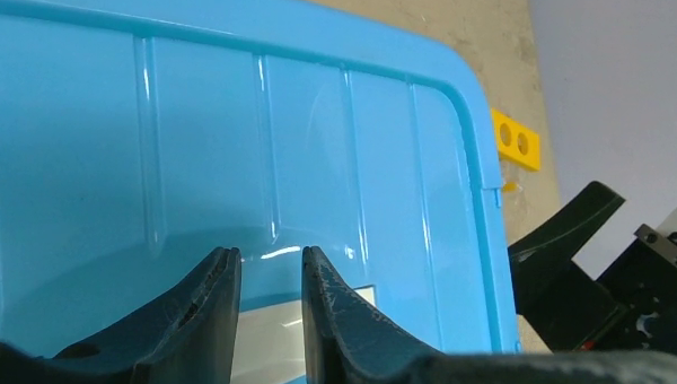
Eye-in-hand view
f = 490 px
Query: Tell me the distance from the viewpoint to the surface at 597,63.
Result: 29.3 inches from the camera.
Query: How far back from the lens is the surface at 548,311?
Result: It's 12.5 inches away.
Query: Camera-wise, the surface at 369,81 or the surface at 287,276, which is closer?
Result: The surface at 287,276 is the nearer one.
